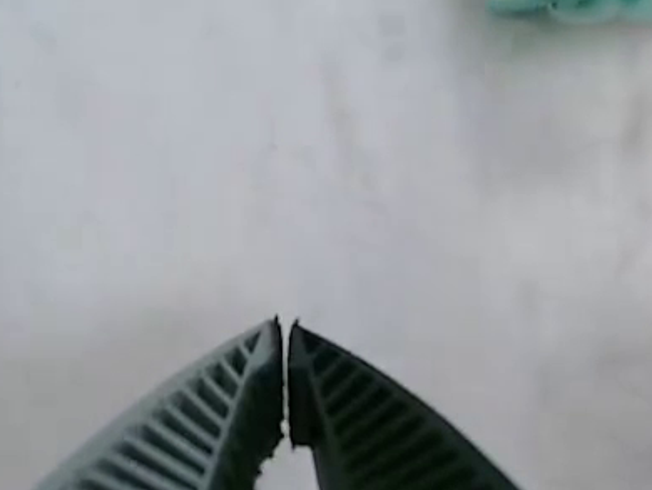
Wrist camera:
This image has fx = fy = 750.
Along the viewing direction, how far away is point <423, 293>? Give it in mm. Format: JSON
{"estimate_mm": 176}

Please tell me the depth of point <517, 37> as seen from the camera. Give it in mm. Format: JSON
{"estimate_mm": 186}

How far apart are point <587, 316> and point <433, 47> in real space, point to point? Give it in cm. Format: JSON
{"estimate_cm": 8}

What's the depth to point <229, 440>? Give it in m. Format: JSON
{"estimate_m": 0.10}

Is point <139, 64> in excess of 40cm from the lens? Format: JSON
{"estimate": false}

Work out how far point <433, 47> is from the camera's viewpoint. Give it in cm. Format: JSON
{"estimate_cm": 19}

